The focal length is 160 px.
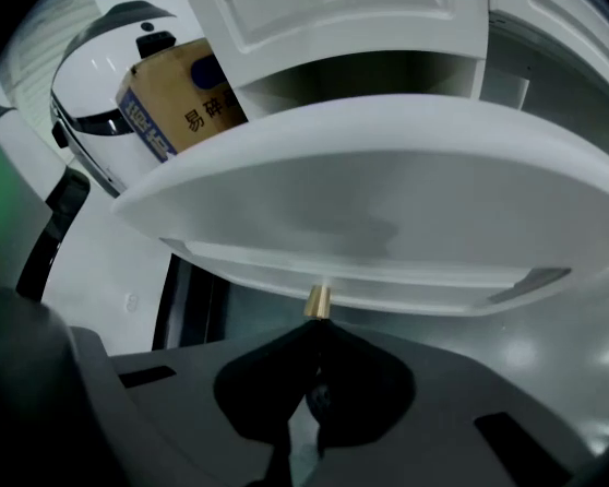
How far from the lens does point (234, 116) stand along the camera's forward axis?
0.334 m

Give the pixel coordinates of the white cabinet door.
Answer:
[392, 208]

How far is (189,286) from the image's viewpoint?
49.0 centimetres

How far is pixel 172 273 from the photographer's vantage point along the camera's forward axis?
0.487 metres

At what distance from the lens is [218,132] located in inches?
12.64

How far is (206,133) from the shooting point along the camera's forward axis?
299 millimetres

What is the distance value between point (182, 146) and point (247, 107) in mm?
157

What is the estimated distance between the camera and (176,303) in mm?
439

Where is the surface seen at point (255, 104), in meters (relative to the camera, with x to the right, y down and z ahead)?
(-0.090, -0.240, 0.231)

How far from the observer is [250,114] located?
0.250 m

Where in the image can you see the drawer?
(337, 1)

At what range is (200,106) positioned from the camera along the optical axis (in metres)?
0.258

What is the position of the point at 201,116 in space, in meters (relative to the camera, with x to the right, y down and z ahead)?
(-0.227, -0.267, 0.270)
